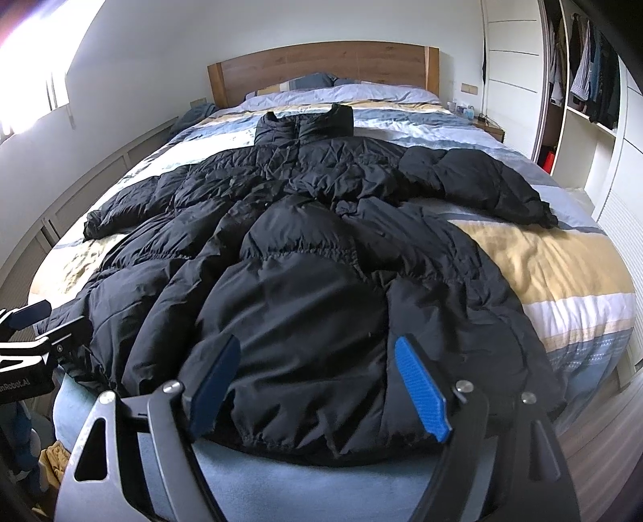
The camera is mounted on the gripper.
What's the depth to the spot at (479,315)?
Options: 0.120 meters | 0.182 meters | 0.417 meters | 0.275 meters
0.182 meters
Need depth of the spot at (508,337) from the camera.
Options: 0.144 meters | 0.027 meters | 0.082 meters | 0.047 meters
0.144 meters
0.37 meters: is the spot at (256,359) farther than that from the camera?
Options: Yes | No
No
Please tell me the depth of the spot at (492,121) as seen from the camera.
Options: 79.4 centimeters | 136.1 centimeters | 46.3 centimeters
136.1 centimeters
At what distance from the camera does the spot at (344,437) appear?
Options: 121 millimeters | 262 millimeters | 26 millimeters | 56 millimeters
121 millimeters
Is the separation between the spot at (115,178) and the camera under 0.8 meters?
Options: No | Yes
No
